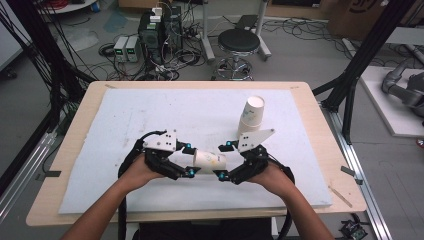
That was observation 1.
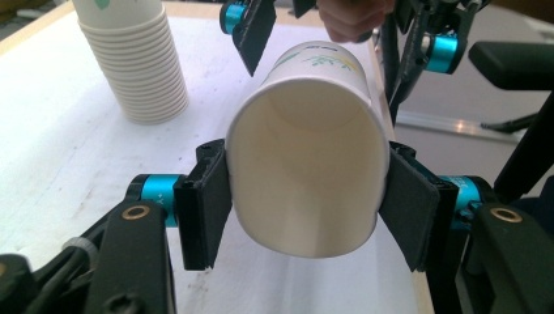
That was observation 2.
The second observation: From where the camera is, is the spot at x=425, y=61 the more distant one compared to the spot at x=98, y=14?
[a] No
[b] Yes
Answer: [a]
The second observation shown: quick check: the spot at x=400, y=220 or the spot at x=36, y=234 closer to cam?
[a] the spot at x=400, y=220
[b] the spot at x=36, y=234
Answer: [a]
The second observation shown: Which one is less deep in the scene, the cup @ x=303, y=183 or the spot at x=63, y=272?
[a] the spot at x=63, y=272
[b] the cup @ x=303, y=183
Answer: [a]
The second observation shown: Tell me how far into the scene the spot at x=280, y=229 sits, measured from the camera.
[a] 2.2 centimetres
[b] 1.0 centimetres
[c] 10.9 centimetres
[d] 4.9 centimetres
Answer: [c]
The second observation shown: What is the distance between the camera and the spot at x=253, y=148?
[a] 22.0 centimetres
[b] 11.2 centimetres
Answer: [b]
